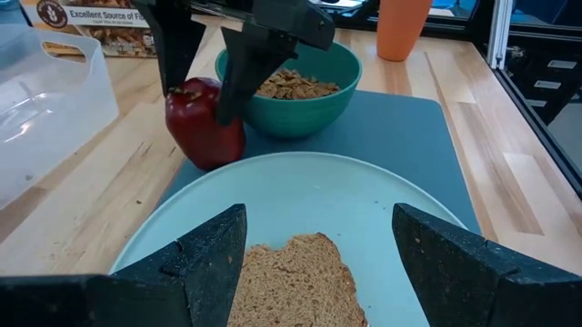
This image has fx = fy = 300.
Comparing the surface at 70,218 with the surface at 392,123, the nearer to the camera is the surface at 70,218.
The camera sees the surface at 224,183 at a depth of 25.7 cm.
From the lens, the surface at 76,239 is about 23.1 cm away.
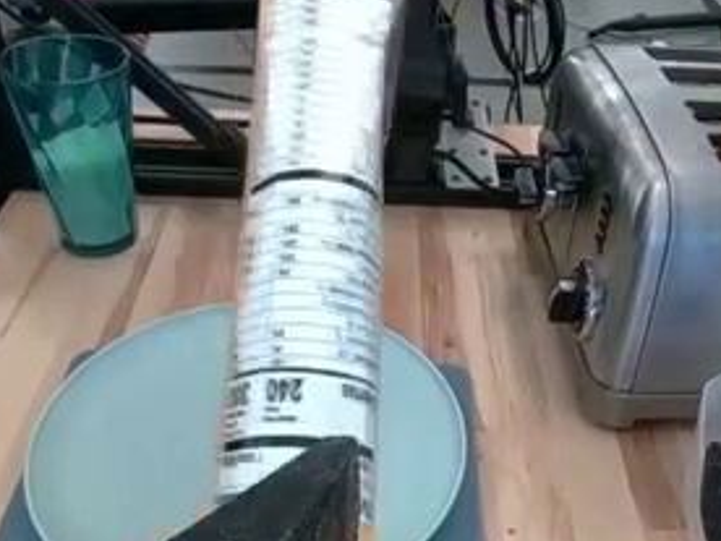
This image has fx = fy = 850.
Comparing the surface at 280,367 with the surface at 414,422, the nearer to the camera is the surface at 280,367.
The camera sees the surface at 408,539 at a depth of 48.5 cm.
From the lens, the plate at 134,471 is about 53.8 cm away.
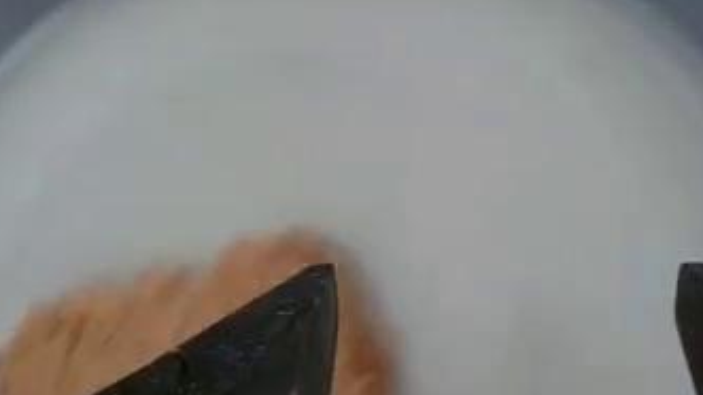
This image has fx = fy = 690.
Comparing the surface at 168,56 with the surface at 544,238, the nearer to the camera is the surface at 544,238.
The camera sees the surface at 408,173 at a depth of 18.2 cm.
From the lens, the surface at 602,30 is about 16.4 cm away.
